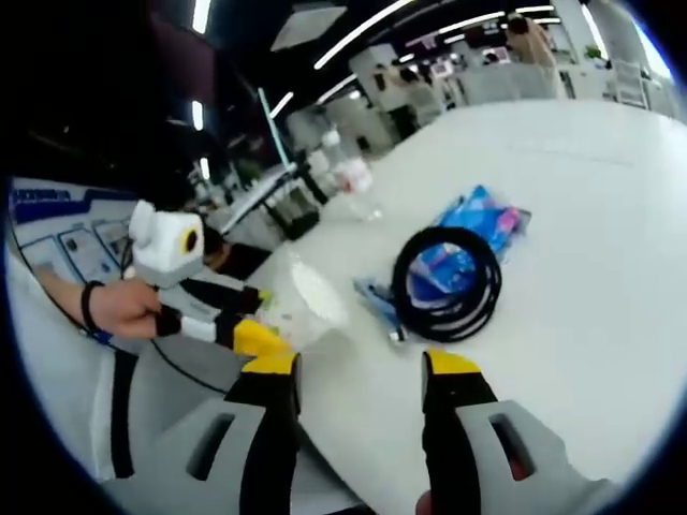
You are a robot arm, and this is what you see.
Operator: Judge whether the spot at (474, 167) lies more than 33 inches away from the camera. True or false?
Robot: false
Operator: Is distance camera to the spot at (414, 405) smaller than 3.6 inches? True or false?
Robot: false
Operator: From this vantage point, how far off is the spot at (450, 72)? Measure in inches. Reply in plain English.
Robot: Roughly 92.1 inches.
